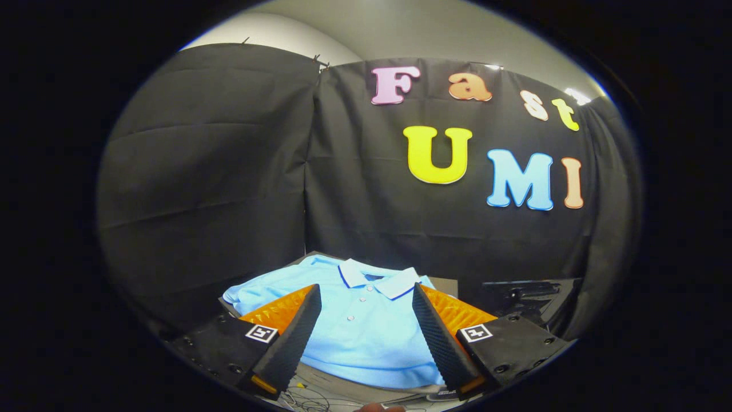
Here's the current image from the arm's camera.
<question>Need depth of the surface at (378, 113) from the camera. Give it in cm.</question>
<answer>That's 79.5 cm.</answer>
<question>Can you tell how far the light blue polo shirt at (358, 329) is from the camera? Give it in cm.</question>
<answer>Looks like 19.3 cm.</answer>
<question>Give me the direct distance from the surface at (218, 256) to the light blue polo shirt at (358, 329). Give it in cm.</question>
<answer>Straight line: 69.7 cm.</answer>
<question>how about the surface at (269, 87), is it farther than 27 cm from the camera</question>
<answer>yes</answer>
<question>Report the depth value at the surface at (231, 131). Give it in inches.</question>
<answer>Maybe 20.4 in.</answer>
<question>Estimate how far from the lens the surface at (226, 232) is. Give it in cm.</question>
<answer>About 58.0 cm.</answer>
